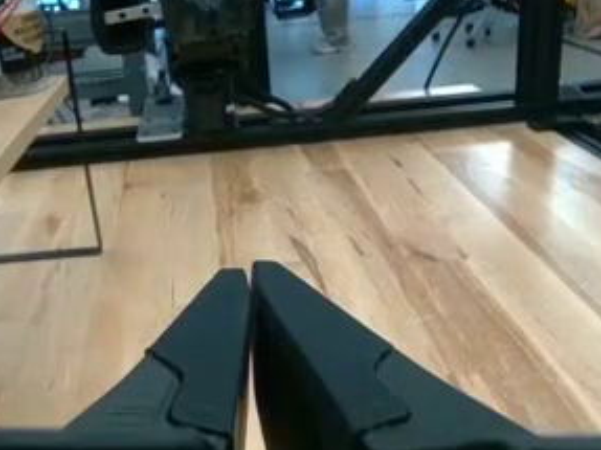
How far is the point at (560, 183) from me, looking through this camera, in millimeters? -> 639 mm
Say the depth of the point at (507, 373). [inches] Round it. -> 15 in
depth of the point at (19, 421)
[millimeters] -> 344 mm
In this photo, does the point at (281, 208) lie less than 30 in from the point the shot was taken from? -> yes
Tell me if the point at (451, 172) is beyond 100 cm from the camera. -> no
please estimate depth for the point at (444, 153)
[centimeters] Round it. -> 72 cm
